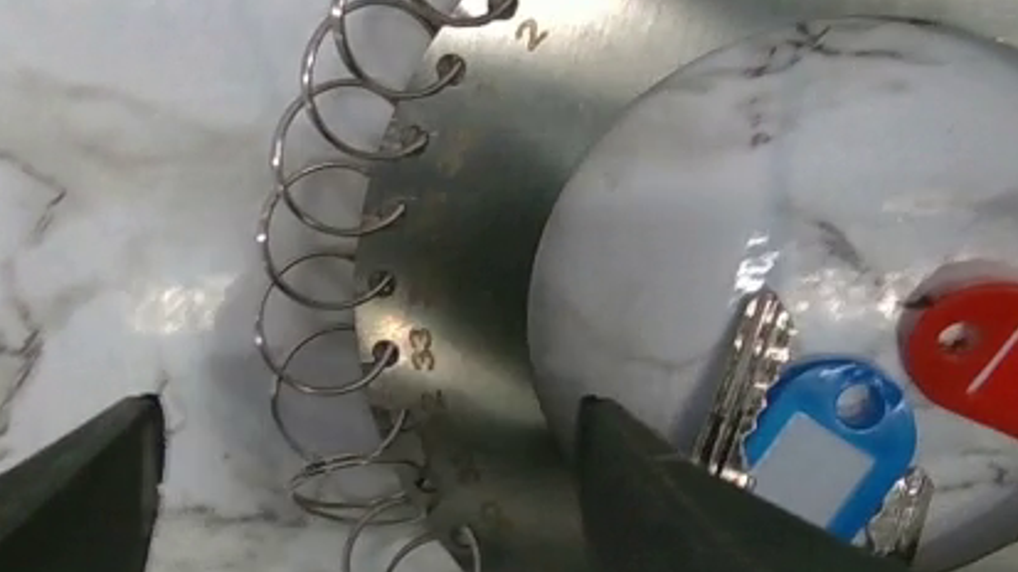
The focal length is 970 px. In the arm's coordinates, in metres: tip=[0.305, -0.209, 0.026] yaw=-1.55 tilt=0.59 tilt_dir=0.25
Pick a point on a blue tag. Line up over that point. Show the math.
Blue tag: pixel (831, 445)
Spot straight below the gripper: (376, 403)
Error right in the image ≈ 0.070 m
Error up in the image ≈ -0.001 m
Image right, in the arm's axes = (cos(yaw), sin(yaw)) = (cos(-1.55), sin(-1.55)) = (0.021, -1.000)
Image up, in the arm's axes = (-sin(yaw), cos(yaw)) = (1.000, 0.021)
Move = error right * image right + error up * image up = 0.070 * (0.021, -1.000) + (-0.001) * (1.000, 0.021) = (0.000, -0.070) m
Target = tip + move = (0.305, -0.209) + (0.000, -0.070) = (0.305, -0.279) m
Distance to move = sqrt(0.000^2 + (-0.070)^2) = 0.070 m
Lined up to begin with (within 0.02 m)? 0.070 >= 0.02, so no
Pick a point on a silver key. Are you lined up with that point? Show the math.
Silver key: pixel (760, 341)
Spot straight below the gripper: (376, 403)
Error right in the image ≈ 0.058 m
Error up in the image ≈ 0.014 m
Image right, in the arm's axes = (cos(yaw), sin(yaw)) = (cos(-1.55), sin(-1.55)) = (0.021, -1.000)
Image up, in the arm's axes = (-sin(yaw), cos(yaw)) = (1.000, 0.021)
Move = error right * image right + error up * image up = 0.058 * (0.021, -1.000) + 0.014 * (1.000, 0.021) = (0.015, -0.058) m
Target = tip + move = (0.305, -0.209) + (0.015, -0.058) = (0.320, -0.267) m
Distance to move = sqrt(0.015^2 + (-0.058)^2) = 0.060 m
Lined up (within 0.02 m)? 0.060 >= 0.02, so no
